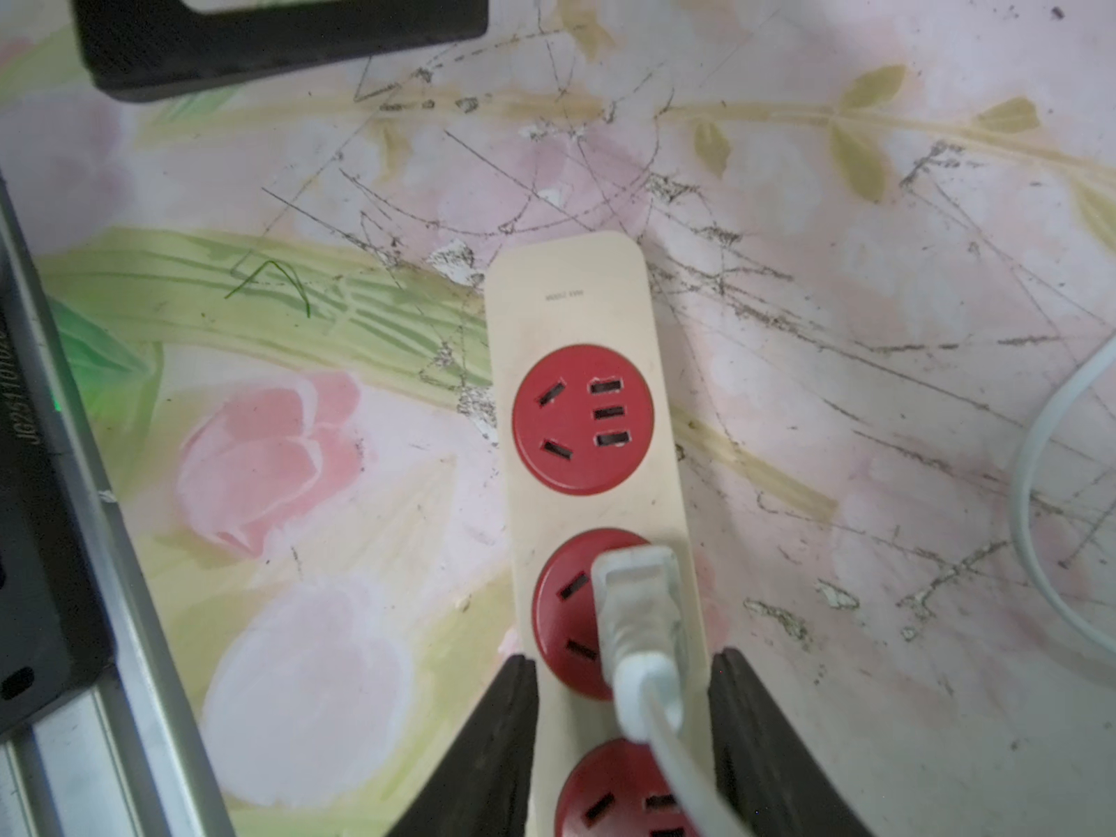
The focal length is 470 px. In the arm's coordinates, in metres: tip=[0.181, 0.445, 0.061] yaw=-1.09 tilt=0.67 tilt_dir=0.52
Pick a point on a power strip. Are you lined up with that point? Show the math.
Power strip: pixel (586, 304)
Where the gripper would land if it went straight down: (621, 676)
Error right in the picture ≈ -0.010 m
Error up in the picture ≈ 0.082 m
Picture right, in the arm's axes = (cos(yaw), sin(yaw)) = (cos(-1.09), sin(-1.09)) = (0.462, -0.887)
Picture up, in the arm's axes = (-sin(yaw), cos(yaw)) = (0.887, 0.462)
Move = error right × picture right + error up × picture up = -0.010 × (0.462, -0.887) + 0.082 × (0.887, 0.462) = (0.068, 0.047) m
New position = tip + move = (0.181, 0.445) + (0.068, 0.047) = (0.249, 0.492) m
Distance to move = √(0.068² + 0.047²) = 0.083 m
Lined up (within 0.02 m)? 0.083 ≥ 0.02, so no
